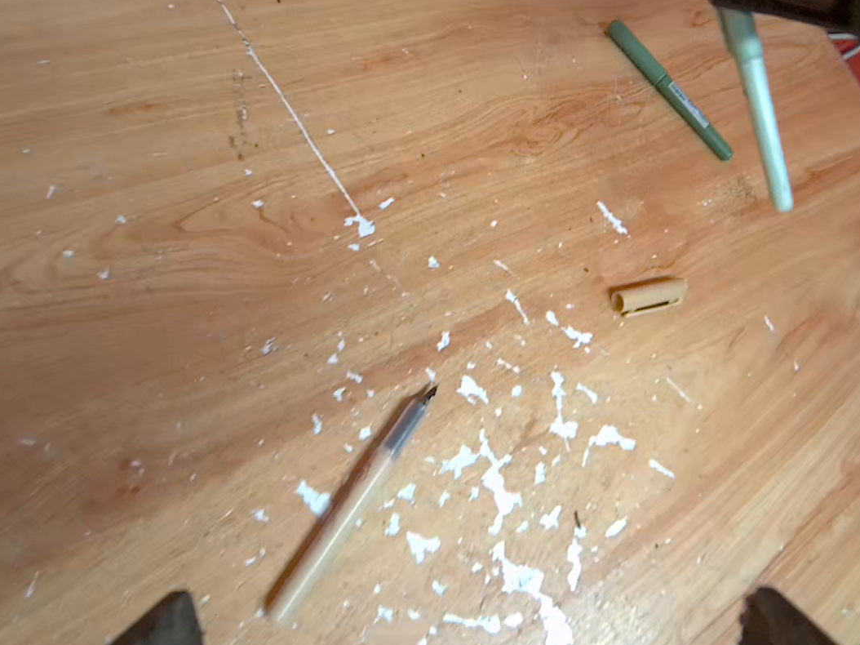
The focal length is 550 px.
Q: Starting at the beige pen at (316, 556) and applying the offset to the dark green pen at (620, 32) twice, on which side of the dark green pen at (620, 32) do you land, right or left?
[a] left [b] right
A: [b]
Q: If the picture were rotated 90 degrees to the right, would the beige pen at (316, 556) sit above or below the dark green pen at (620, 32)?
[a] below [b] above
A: [b]
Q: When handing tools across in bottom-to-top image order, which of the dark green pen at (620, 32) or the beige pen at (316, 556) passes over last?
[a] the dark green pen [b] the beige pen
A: [a]
